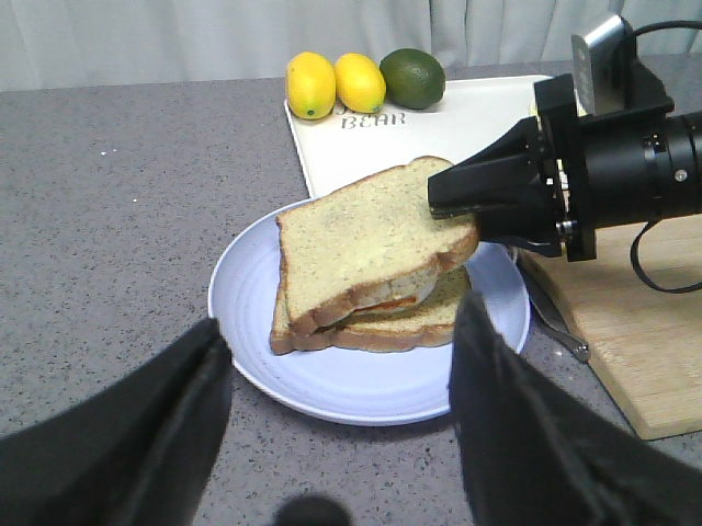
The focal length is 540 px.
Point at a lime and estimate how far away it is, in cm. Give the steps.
Location: (411, 77)
Endpoints: (412, 48), (412, 109)
Apparent size = 109 − 48 = 61 px
True size ≈ 7.0 cm
Distance from the camera = focal length × true size / apparent size = 540 × 7.0 / 61 = 62.0 cm
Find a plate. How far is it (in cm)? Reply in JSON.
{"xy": [352, 393], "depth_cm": 34.5}
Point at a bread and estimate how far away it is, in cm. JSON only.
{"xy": [368, 235], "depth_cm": 35.8}
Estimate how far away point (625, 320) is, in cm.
37.9
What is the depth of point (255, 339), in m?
0.369
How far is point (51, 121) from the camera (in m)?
0.631
